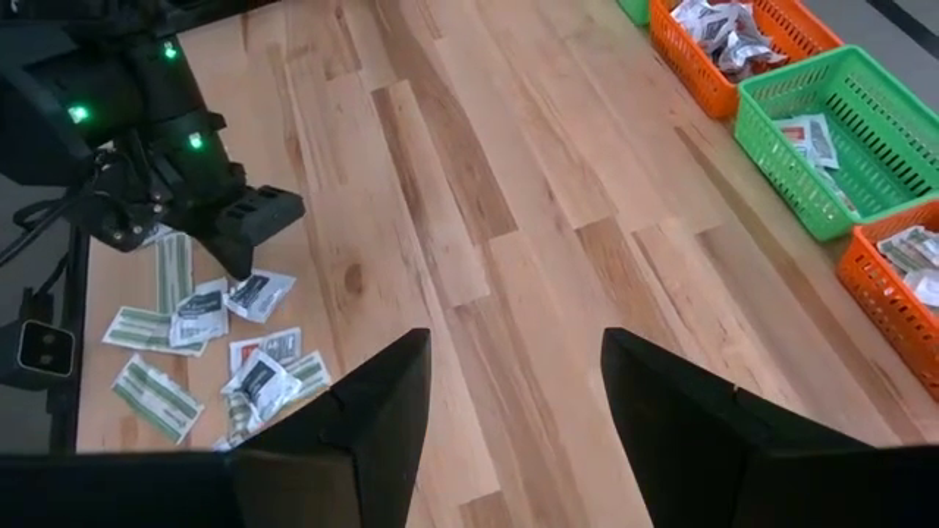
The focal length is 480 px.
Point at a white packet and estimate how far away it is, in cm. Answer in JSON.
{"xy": [253, 299], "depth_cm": 41.9}
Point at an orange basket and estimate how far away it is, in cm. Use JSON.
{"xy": [800, 35], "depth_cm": 43.7}
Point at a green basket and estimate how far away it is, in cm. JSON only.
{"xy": [837, 85], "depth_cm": 41.9}
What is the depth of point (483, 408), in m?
0.36
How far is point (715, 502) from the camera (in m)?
0.07
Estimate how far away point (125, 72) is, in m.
0.28
